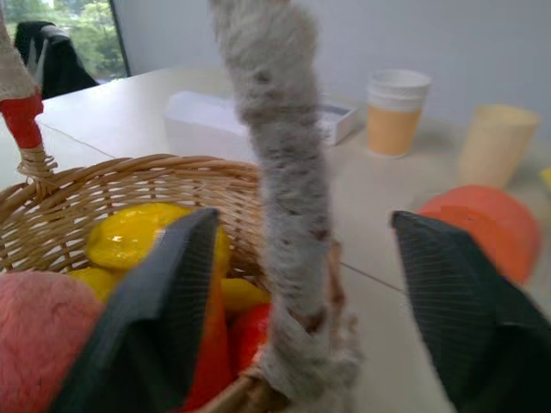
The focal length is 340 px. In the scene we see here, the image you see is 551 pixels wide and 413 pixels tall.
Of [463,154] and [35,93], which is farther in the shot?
[463,154]

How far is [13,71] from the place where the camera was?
0.534 feet

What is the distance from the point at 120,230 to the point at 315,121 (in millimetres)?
182

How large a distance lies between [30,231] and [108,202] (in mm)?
48

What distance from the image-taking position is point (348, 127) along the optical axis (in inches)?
19.68

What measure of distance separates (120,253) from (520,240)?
29.3 cm

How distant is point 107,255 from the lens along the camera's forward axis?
8.05 inches

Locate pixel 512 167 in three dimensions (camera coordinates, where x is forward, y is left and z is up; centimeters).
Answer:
(37.3, -26.8, 4.2)

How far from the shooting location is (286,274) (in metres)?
0.074

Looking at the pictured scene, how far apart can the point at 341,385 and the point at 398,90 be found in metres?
0.380

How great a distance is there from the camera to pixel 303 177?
66 mm

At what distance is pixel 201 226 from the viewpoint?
8.8cm

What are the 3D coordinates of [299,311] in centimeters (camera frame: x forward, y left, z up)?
(8.0, -0.7, -2.5)

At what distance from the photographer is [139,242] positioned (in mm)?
207

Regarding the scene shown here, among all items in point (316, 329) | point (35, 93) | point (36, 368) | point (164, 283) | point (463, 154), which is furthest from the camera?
point (463, 154)

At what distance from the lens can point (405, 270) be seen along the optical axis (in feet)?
0.313

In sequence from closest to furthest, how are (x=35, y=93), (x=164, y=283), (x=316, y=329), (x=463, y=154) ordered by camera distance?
(x=164, y=283), (x=316, y=329), (x=35, y=93), (x=463, y=154)

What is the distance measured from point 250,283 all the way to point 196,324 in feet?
0.552

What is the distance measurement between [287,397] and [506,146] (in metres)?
0.381

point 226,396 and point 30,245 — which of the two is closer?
point 226,396

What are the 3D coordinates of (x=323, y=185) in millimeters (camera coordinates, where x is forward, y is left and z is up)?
(69, -11, 4)

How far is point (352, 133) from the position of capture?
49.8 cm

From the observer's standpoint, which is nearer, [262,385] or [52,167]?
[262,385]
